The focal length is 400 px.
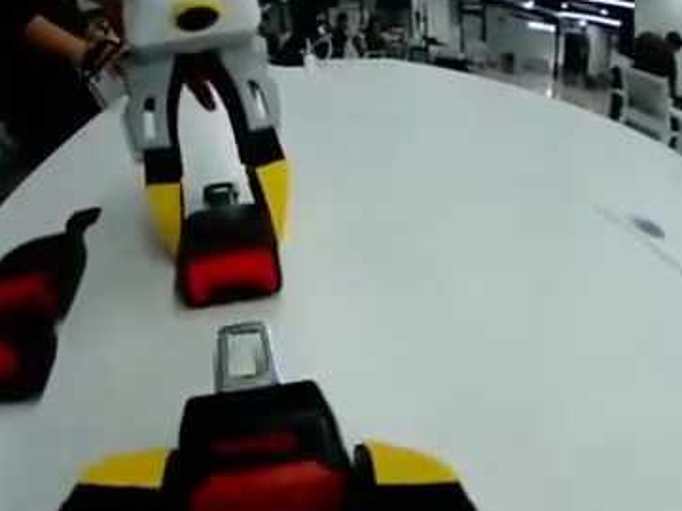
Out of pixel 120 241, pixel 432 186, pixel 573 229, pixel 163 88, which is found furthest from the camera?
pixel 432 186

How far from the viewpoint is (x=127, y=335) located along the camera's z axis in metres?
0.170

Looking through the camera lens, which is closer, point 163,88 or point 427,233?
point 163,88

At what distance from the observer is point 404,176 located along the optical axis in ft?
1.147

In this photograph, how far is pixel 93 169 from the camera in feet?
1.314

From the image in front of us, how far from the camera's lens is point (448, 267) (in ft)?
0.746

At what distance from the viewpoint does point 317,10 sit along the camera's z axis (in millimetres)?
5212

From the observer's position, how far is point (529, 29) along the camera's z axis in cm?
473.9

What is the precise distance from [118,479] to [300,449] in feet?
0.161

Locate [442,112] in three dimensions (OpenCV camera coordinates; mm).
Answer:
(175, -233, 620)

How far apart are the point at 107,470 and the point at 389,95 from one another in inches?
30.87

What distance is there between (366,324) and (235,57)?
0.173m

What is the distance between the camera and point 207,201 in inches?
11.19

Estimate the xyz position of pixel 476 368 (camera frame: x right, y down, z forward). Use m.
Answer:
(0.060, 0.047, 0.162)

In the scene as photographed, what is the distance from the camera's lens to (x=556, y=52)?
15.184ft

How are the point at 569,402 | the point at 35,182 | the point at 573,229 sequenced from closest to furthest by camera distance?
the point at 569,402
the point at 573,229
the point at 35,182

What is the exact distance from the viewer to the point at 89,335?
0.167 metres

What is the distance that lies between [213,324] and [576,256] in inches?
9.31

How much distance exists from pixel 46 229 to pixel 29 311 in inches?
6.32

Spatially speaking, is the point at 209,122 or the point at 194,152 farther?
the point at 209,122

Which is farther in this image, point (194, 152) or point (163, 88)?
point (194, 152)

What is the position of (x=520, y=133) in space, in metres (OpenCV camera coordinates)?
(0.273, -0.179, 0.536)

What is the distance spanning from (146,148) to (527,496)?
0.811 feet
